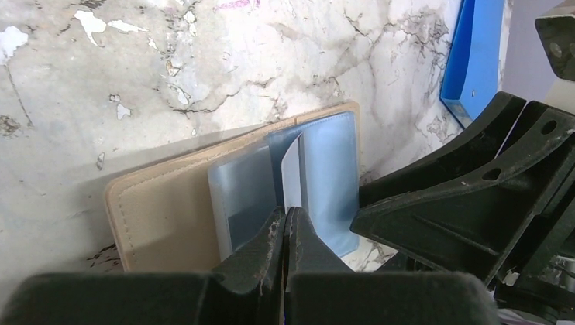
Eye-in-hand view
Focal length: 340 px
Give me the range from the camera to point <247, 68>. Report lengths in cm. Number only.
Answer: 15.4
Give me the range from the camera to point <359, 197>. Report lengths in cm. Number only.
Answer: 22.3
Give me the range from the camera to point <480, 271>. Report lengths in cm. Number only.
Answer: 17.7
Give me the range from the camera to point <529, 83>. Report lengths in cm. Number only.
Answer: 54.7
Give me the range from the camera to point <566, 87>. Report lengths in cm. Number only.
Answer: 18.7
Give me the range from the camera to point <163, 251>. Report lengths in cm. Number only.
Answer: 13.1
What's the depth of point <270, 149> in this frame in cm? Number only.
Answer: 15.9
